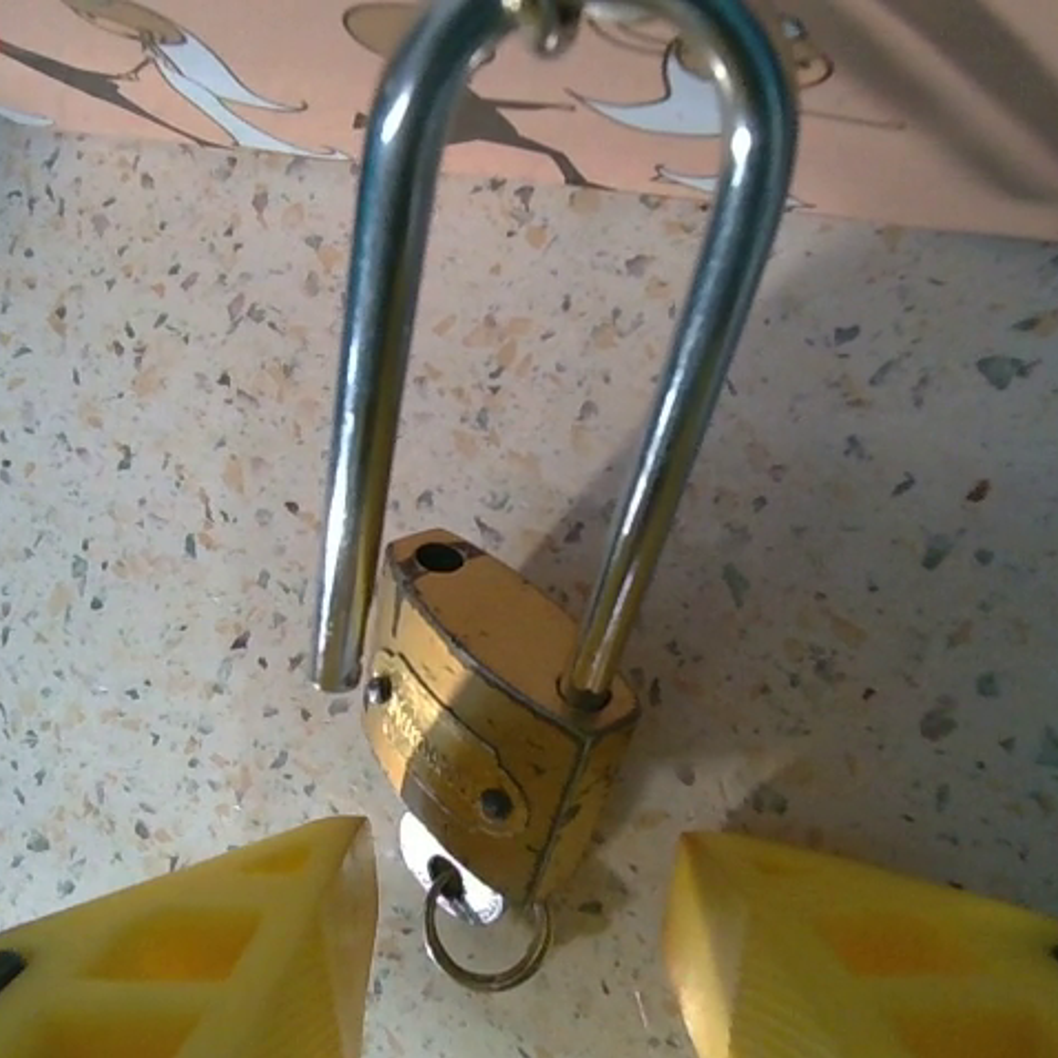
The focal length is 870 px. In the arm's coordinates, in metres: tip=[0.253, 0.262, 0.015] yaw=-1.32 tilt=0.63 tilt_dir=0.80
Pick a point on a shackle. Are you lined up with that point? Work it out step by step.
Shackle: pixel (454, 34)
Going straight down, the gripper lands at: (531, 861)
Gap right in the image ≈ 0.016 m, ignoring height (the point only appears left of the landing spot because of the viewpoint)
Gap up in the image ≈ 0.057 m
Image right, in the arm's axes = (cos(yaw), sin(yaw)) = (cos(-1.32), sin(-1.32)) = (0.248, -0.969)
Image up, in the arm's axes = (-sin(yaw), cos(yaw)) = (0.969, 0.248)
Move = gap right · image right + gap up · image up = 0.016 · (0.248, -0.969) + 0.057 · (0.969, 0.248) = (0.059, -0.001) m
Target = tip + move = (0.253, 0.262) + (0.059, -0.001) = (0.312, 0.261) m
Length of the move = √(0.059² + (-0.001)²) = 0.059 m
Lined up (within 0.02 m)? 0.059 ≥ 0.02, so no
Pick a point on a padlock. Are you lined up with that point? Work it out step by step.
Padlock: pixel (499, 702)
Going straight down, the gripper lands at: (531, 861)
Gap right in the image ≈ 0.004 m
Gap up in the image ≈ 0.019 m
Image right, in the arm's axes = (cos(yaw), sin(yaw)) = (cos(-1.32), sin(-1.32)) = (0.248, -0.969)
Image up, in the arm's axes = (-sin(yaw), cos(yaw)) = (0.969, 0.248)
Move = gap right · image right + gap up · image up = 0.004 · (0.248, -0.969) + 0.019 · (0.969, 0.248) = (0.019, 0.001) m
Target = tip + move = (0.253, 0.262) + (0.019, 0.001) = (0.272, 0.263) m
Length of the move = √(0.019² + 0.001²) = 0.019 m
Lined up (within 0.02 m)? 0.019 < 0.02, so yes
